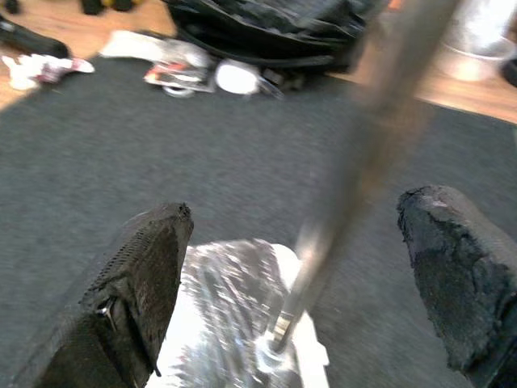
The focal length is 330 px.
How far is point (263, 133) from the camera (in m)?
0.570
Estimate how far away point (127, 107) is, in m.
0.606
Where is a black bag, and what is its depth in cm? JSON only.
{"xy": [273, 34], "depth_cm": 57.7}
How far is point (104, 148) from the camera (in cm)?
52.8
